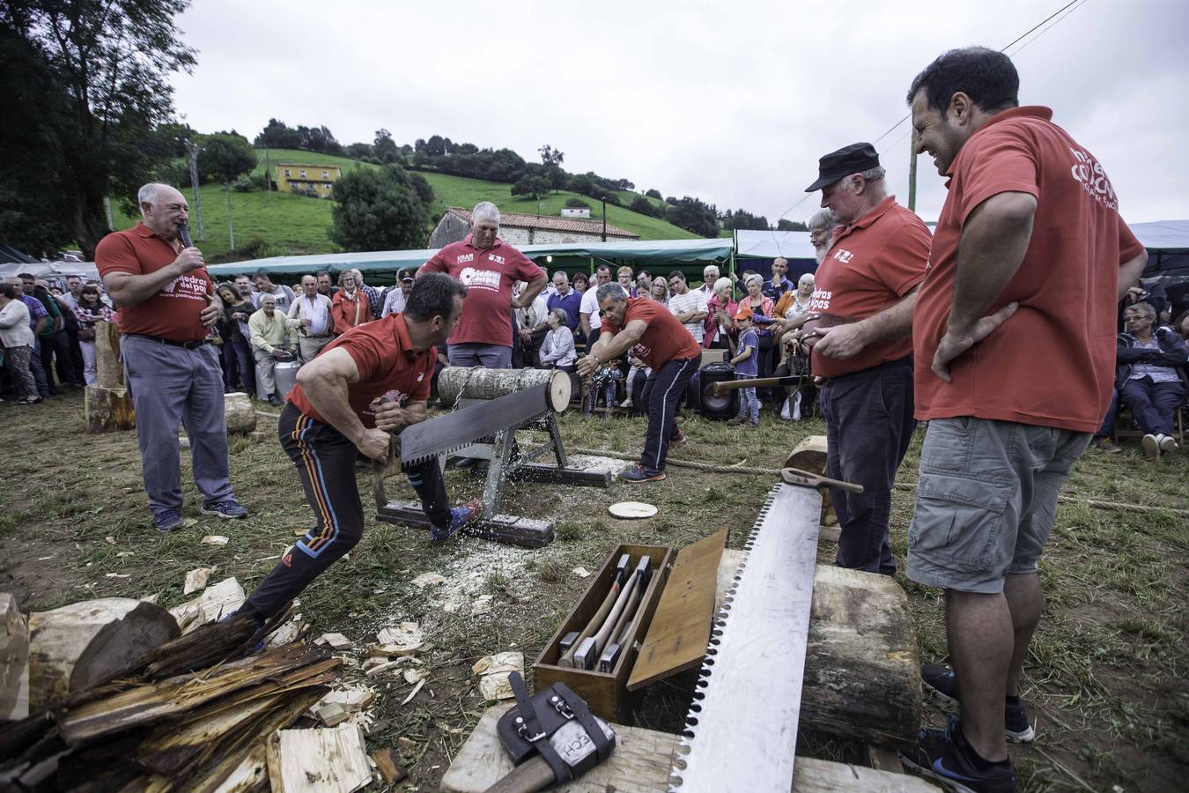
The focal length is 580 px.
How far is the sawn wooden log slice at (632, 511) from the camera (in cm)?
432.0
